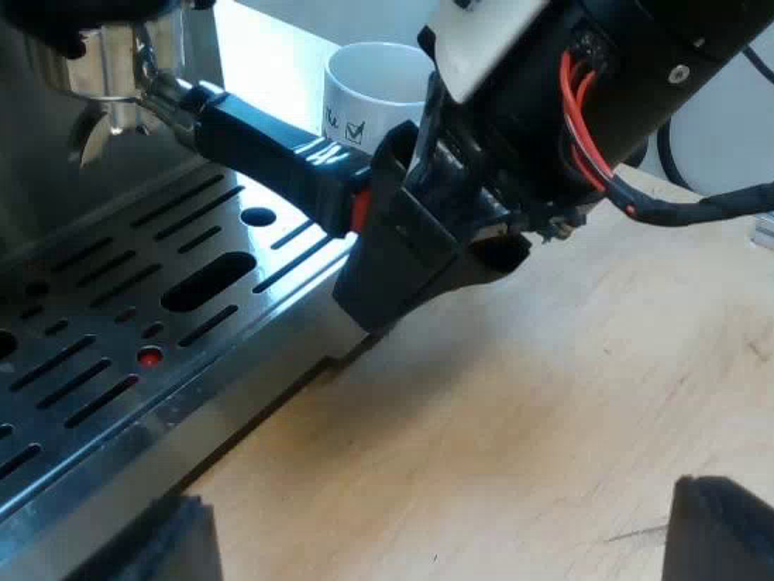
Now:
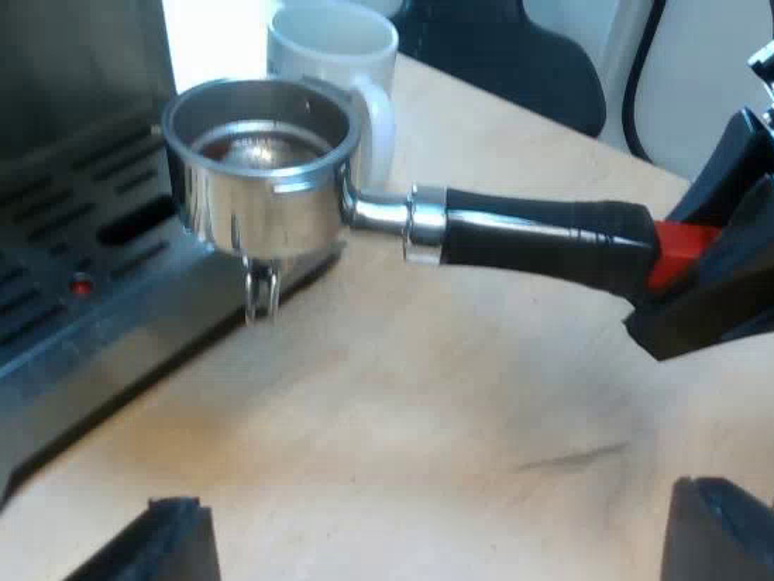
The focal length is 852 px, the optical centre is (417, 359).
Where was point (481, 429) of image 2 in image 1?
[564, 497]
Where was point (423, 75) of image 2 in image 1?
hidden
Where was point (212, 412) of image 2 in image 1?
[282, 484]
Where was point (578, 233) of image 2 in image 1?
moved
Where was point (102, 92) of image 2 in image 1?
[160, 146]
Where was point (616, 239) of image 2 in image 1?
moved
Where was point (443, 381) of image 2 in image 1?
[519, 444]
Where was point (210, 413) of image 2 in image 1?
[281, 485]
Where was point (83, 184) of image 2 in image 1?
[145, 244]
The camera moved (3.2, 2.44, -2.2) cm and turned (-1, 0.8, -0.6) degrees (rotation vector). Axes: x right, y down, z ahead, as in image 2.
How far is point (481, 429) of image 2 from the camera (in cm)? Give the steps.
Match in image 1: (564, 497)
Lens distortion: small
Corrected for the turn = (564, 497) rotated by (1, -0.8, 0.6) degrees = (550, 483)
Parallax in x = 550 - 481 = 69 px
Pixels from centre = 550 - 417 = 133 px
Depth = (focal length × move right - pixels from centre × move ahead) / parallax = (852 × 3.2 - 133 × (-2.2)) / 69 = (2726.4 - (-292.6)) / 69 = 3019 / 69 = 43.8 cm
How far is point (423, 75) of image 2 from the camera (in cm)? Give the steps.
Match in image 1: hidden, so can't triangulate
Estimated depth ≈ 71.2 cm
